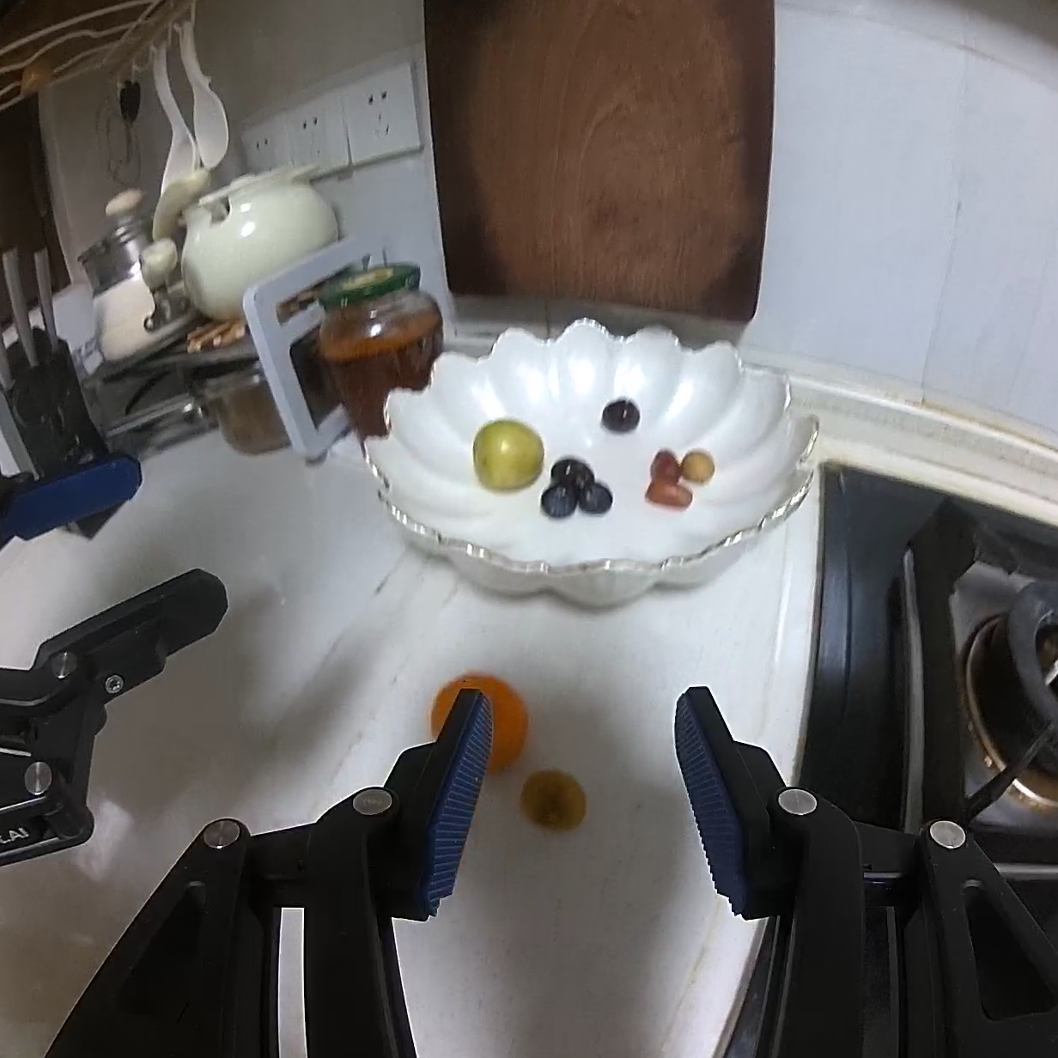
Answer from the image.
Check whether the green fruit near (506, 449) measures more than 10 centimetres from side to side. No.
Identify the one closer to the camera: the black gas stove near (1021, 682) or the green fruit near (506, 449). The black gas stove.
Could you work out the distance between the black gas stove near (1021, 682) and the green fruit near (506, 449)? 32.6 centimetres.
